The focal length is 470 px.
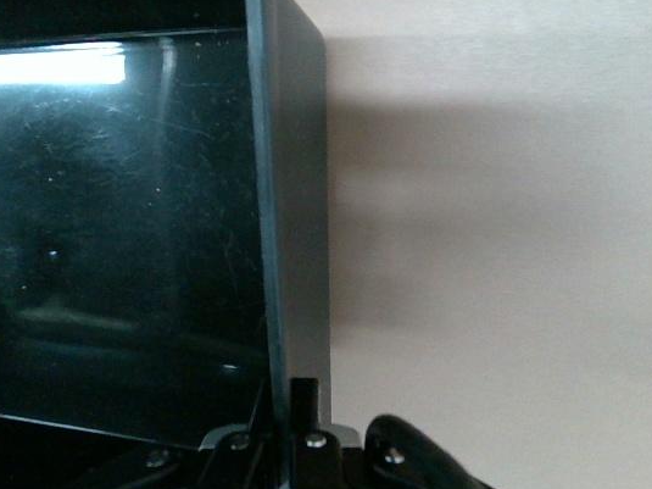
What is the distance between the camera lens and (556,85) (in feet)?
0.676

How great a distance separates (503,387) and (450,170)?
123mm

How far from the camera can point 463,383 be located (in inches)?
10.40

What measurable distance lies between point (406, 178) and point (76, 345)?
0.731 feet

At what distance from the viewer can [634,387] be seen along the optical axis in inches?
9.47

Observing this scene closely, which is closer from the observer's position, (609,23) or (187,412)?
(609,23)

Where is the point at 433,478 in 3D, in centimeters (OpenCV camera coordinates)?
(2.3, 5.0, 10.2)

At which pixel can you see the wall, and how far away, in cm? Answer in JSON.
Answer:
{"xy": [290, 181], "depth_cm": 12.8}

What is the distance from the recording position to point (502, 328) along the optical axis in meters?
0.248

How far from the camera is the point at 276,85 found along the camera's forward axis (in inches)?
4.25

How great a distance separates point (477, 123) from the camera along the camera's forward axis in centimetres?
21.9

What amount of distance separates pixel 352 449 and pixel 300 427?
0.015 metres

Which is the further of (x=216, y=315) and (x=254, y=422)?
(x=216, y=315)

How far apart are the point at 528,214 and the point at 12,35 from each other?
26.7cm

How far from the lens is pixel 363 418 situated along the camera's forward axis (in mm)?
287

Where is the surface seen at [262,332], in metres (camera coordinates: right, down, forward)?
(-0.034, 0.047, 0.253)

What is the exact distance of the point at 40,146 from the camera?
10.01 inches

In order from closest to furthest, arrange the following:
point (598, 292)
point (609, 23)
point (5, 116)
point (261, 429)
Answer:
point (261, 429), point (609, 23), point (598, 292), point (5, 116)
